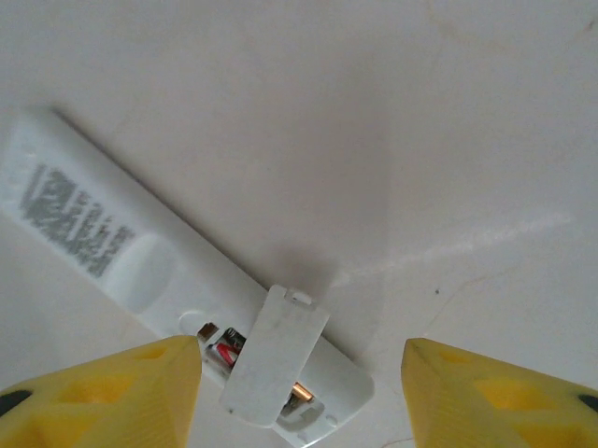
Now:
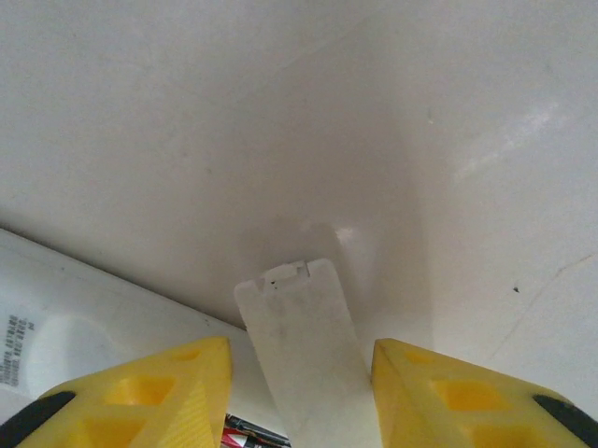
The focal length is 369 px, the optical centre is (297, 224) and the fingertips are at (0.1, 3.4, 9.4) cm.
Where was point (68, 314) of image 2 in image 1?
[158, 233]
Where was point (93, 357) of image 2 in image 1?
[161, 267]
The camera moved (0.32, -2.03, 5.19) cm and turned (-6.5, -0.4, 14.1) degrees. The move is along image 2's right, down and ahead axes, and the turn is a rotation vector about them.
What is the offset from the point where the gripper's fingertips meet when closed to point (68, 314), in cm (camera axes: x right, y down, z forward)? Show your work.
In image 1: (158, 233)
Lens distortion: small
Corrected for the turn = (158, 233) rotated by (6.5, 0.4, -14.1) degrees = (162, 225)
Disparity in x = 162 - 68 = 94 px
Pixels from centre = 162 - 297 = -135 px
Depth = (focal length × move right - pixels from centre × move ahead) / disparity = (369 × 0.32 - (-135) × 5.19) / 94 = (118.08 - (-700.65)) / 94 = 818.73 / 94 = 8.7 cm
Right of the camera = (x - centre x) × depth / focal length = (68 - 297) × 8.7 / 369 = -5.4 cm
Down from the camera = (y - centre y) × depth / focal length = (314 - 224) × 8.7 / 369 = 2.1 cm
Offset = (right, down, depth) - fingertips = (-5.4, 2.1, 8.7) - (0.1, 3.4, 9.4) = (-5.5, -1.3, -0.7) cm
Would the fingertips close on that exact spot? no
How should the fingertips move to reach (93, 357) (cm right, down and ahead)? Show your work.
In image 1: (161, 267)
Lens distortion: small
Corrected for the turn = (161, 267) rotated by (6.5, 0.4, -14.1) degrees = (175, 256)
Disparity in y = 256 - 357 = -101 px
Pixels from centre = 256 - 224 = 32 px
Depth = (focal length × move down - pixels from centre × move ahead) / disparity = (369 × (-2.03) - 32 × 5.19) / (-101) = (-749.07 - 166.08) / (-101) = -915.15 / (-101) = 9.1 cm
Right of the camera = (x - centre x) × depth / focal length = (93 - 297) × 9.1 / 369 = -5.0 cm
Down from the camera = (y - centre y) × depth / focal length = (357 - 224) × 9.1 / 369 = 3.3 cm
Offset = (right, down, depth) - fingertips = (-5.0, 3.3, 9.1) - (0.1, 3.4, 9.4) = (-5.1, -0.1, -0.3) cm
Would the fingertips close on that exact spot? no
